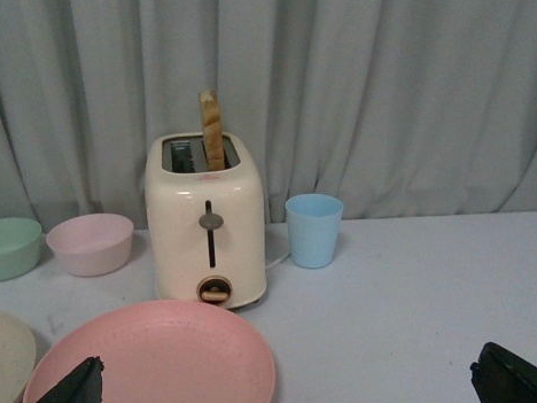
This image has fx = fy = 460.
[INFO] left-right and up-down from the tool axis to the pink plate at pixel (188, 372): left: 5 cm, down: 26 cm
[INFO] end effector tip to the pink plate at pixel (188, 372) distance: 38 cm
